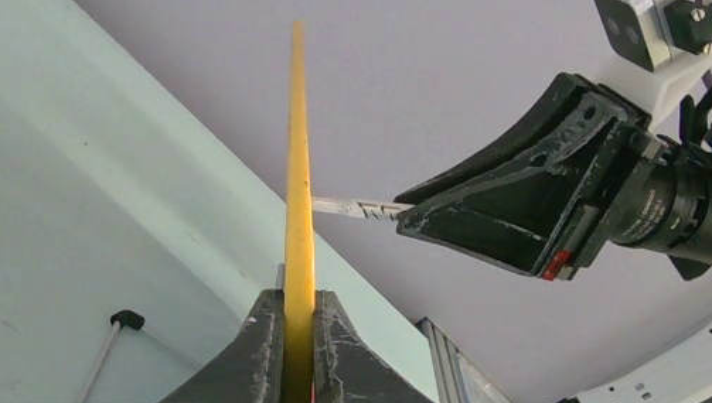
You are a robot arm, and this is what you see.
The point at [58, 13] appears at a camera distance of 67.3cm.
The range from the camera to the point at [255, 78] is 81.3cm.
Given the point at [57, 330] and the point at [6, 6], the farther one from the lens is the point at [6, 6].
